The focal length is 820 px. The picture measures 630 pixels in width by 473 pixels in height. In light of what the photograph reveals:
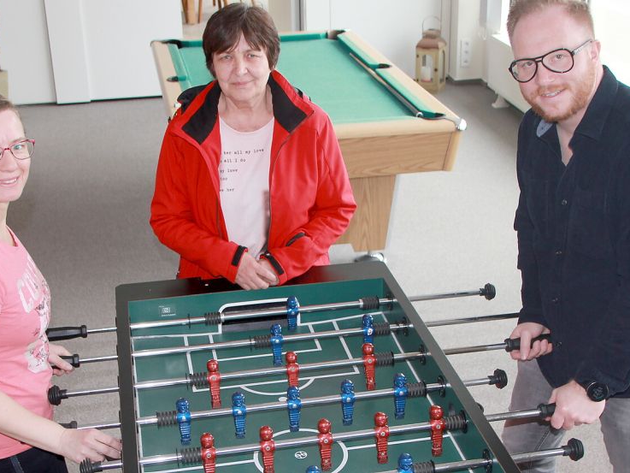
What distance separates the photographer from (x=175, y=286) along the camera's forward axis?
79.5 inches

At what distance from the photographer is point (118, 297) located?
1.98 m

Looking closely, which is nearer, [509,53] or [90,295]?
[90,295]

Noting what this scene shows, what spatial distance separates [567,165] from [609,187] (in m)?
0.14

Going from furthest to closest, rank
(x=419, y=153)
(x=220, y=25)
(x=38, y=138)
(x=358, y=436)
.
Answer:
(x=38, y=138) → (x=419, y=153) → (x=220, y=25) → (x=358, y=436)

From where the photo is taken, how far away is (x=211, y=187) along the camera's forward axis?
2.27 metres

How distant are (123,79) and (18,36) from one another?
854 mm

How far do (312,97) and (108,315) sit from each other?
4.39 ft

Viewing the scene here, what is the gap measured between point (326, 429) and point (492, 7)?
5.42 m

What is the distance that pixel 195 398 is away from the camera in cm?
173

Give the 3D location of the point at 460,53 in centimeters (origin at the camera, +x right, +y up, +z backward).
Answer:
(121, 153, -685)

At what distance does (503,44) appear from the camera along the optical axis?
608 centimetres

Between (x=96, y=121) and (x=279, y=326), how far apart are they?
15.5 feet

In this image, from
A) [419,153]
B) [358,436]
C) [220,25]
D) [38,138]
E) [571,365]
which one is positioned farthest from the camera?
[38,138]

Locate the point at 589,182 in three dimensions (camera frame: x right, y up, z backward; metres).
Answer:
(0.56, 0.11, -1.67)

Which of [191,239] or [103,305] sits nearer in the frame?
[191,239]

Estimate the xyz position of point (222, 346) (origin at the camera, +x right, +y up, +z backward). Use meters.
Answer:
(-0.21, -0.25, -1.84)

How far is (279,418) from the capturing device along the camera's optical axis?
5.54ft

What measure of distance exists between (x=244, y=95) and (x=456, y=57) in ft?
16.4

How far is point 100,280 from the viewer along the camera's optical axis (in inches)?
156

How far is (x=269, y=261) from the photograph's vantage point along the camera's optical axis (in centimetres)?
215

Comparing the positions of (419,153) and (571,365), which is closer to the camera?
(571,365)

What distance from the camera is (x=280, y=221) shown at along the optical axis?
2343 millimetres
